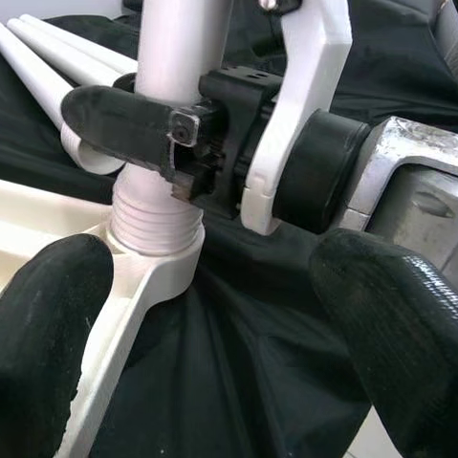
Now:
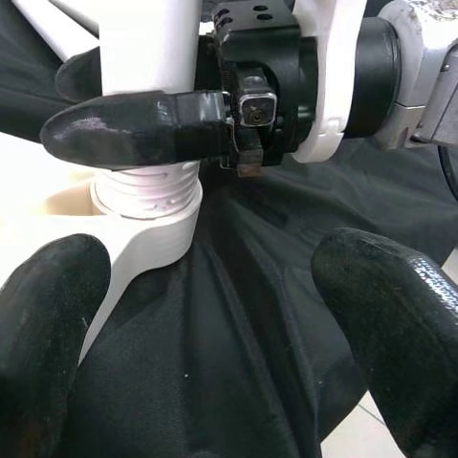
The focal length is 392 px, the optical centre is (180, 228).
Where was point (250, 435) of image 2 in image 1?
out of view
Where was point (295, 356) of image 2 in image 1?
[268, 425]
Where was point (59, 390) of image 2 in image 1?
on the gripper
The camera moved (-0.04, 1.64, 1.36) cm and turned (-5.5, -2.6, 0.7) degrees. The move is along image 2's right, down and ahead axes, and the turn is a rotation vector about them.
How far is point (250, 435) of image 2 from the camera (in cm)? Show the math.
Same point in image 1: out of view, so can't triangulate
Estimated depth ≈ 13.9 cm
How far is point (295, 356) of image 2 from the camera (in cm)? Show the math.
Same point in image 1: (268, 425)
Lens distortion: small
Corrected for the turn = (268, 425) rotated by (5.5, 2.6, -0.7) degrees = (285, 381)
Shift in y = 381 - 356 = 25 px
Pixels from centre = 381 - 228 = 153 px
Depth = (focal length · move down - pixels from centre · move ahead) / shift = (392 · 1.64 - 153 · 1.36) / 25 = (642.88 - 208.08) / 25 = 434.8 / 25 = 17.4 cm
